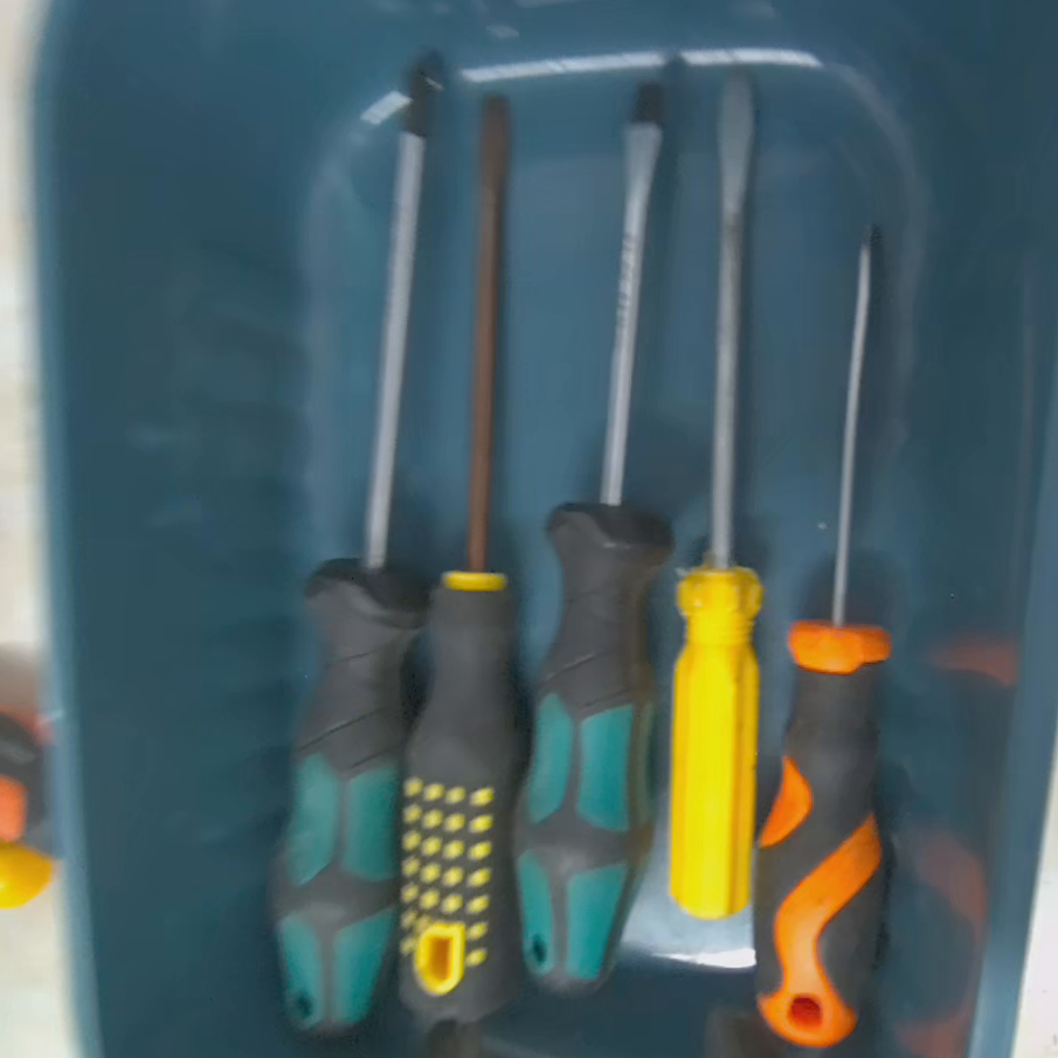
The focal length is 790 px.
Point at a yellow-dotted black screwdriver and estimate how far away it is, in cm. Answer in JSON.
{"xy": [461, 922], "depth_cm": 17.3}
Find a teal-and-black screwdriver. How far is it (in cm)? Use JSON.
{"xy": [585, 800], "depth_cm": 16.0}
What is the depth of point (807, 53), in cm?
14.9
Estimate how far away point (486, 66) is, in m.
0.17
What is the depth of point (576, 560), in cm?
16.0
